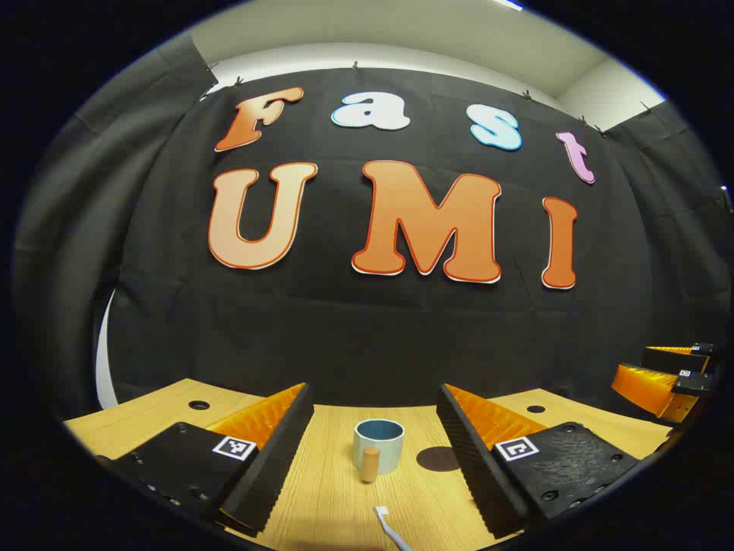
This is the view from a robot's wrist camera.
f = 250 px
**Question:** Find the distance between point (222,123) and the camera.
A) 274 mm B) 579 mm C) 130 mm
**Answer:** B

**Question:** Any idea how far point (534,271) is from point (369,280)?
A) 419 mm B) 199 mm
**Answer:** A

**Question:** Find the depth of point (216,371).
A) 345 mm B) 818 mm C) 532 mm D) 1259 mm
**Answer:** C

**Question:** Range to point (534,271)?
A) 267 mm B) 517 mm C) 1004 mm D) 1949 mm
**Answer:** B

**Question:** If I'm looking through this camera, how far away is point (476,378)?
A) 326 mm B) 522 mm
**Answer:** B

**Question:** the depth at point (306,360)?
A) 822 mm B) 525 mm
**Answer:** B

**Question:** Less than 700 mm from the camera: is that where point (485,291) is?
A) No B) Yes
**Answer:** B

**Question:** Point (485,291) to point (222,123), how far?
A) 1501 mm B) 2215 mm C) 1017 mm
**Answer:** C

